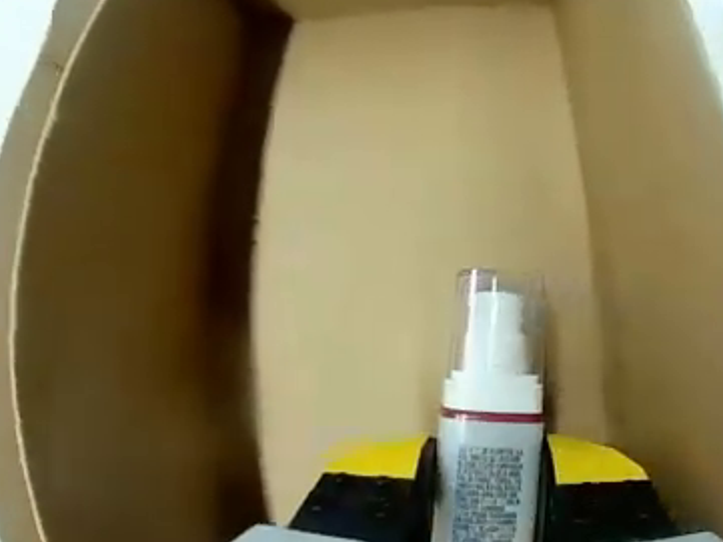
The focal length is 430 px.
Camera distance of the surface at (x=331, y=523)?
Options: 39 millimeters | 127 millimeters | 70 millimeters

70 millimeters

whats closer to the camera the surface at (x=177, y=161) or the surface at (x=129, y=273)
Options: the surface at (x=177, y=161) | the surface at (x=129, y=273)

the surface at (x=129, y=273)

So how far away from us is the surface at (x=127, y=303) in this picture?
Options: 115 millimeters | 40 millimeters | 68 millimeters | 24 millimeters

115 millimeters

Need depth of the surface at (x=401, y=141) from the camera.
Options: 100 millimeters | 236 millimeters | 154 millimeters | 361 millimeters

154 millimeters

